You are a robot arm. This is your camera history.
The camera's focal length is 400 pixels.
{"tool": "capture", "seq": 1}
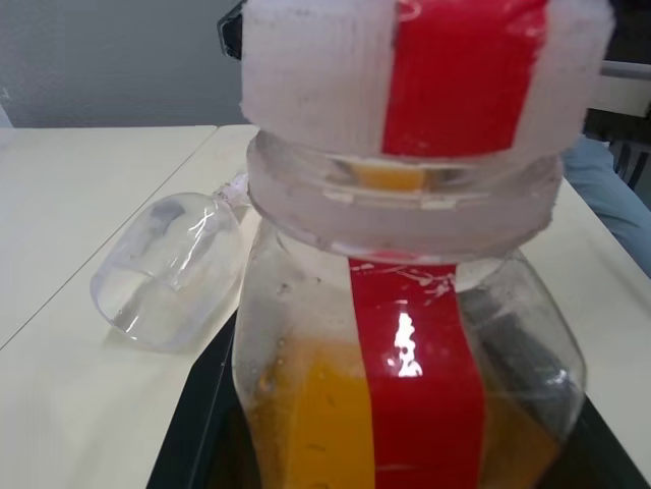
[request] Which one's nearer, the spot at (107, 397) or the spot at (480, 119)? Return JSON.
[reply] {"estimate": "spot at (480, 119)"}
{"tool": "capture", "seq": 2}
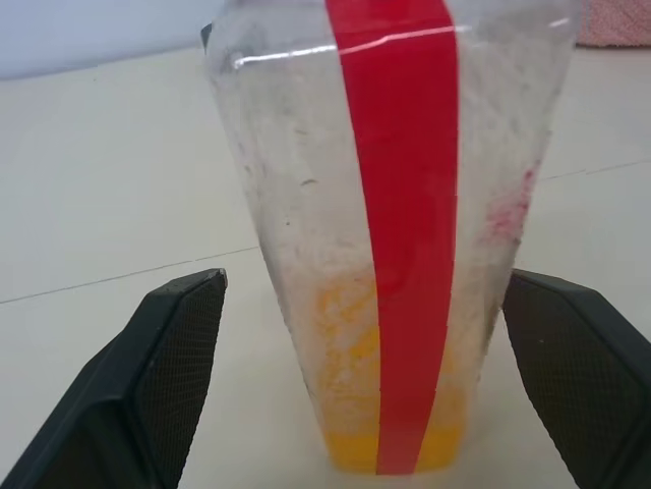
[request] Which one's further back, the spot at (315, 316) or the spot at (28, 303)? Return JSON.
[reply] {"estimate": "spot at (28, 303)"}
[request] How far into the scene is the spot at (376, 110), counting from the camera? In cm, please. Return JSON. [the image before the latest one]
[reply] {"estimate_cm": 6.5}
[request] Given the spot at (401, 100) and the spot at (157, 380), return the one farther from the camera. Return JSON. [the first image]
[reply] {"estimate": "spot at (157, 380)"}
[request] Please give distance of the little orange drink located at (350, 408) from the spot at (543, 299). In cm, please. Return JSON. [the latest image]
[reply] {"estimate_cm": 4.8}
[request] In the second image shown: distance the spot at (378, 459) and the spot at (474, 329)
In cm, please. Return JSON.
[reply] {"estimate_cm": 4.9}
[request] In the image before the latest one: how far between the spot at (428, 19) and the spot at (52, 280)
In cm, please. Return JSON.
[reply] {"estimate_cm": 31.2}
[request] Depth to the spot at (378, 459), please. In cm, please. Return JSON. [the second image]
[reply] {"estimate_cm": 10.5}
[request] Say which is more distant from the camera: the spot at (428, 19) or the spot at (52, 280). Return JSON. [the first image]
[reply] {"estimate": "spot at (52, 280)"}
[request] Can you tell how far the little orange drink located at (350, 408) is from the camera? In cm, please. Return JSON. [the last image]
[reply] {"estimate_cm": 9.3}
